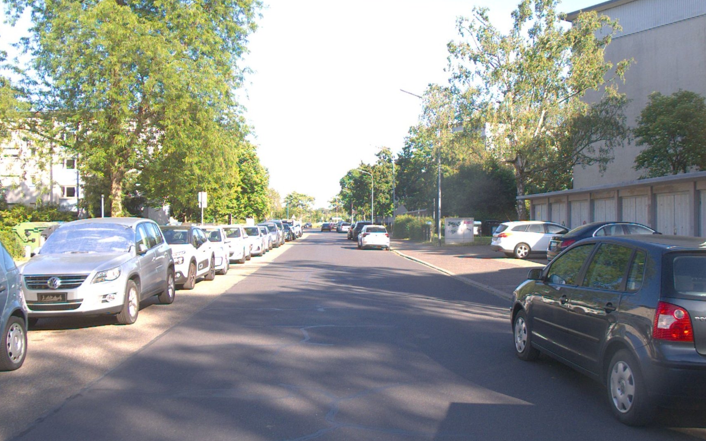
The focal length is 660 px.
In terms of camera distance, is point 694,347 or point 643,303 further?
point 643,303

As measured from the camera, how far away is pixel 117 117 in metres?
35.4

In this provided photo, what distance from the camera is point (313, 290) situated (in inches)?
592

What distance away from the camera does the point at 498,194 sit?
60.5 metres

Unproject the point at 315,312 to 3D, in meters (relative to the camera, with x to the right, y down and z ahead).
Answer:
(-0.64, 1.51, 11.44)

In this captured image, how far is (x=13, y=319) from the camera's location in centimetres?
710

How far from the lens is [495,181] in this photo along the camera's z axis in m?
60.3

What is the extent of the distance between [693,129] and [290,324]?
30.0m

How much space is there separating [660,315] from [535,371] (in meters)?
2.25

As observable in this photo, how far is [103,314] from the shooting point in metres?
10.0

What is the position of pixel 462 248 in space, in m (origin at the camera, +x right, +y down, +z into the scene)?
(5.85, 1.43, 35.43)

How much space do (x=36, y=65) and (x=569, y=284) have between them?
38.9 metres

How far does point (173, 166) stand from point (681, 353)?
3657 cm

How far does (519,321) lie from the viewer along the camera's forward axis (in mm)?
7910

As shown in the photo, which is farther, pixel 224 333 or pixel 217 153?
pixel 217 153

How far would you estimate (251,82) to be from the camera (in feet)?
131

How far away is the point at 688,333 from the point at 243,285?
42.2 ft

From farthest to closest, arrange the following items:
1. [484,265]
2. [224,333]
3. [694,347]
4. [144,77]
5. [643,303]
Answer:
1. [144,77]
2. [484,265]
3. [224,333]
4. [643,303]
5. [694,347]

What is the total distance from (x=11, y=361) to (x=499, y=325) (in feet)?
21.7

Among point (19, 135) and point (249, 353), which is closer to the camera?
point (249, 353)

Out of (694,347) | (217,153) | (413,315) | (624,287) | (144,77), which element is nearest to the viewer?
(694,347)

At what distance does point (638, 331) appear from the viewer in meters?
5.02

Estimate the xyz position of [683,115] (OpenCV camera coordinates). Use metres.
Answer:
(16.86, -5.13, 34.00)
